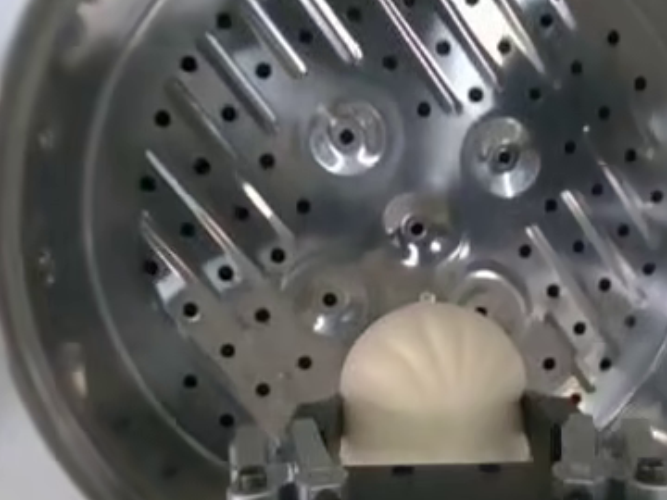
### Find the distance between the point at (347,65) and the camera. (in millimetres) No need to be exact.
267 mm

### farther from camera: the point at (317,84) or the point at (43,252)?
the point at (317,84)

### how about the point at (451,276), is it farther than 200 mm from the camera
yes

### Is the camera more than 100 mm away from the point at (36,163)?
yes

### Find the depth of the point at (269,149). (in millimetres) No need to be exact.
272 mm

### Estimate the true distance between the point at (467,145) and the point at (36,163). (in millimetres) No need to be exact.
168 mm

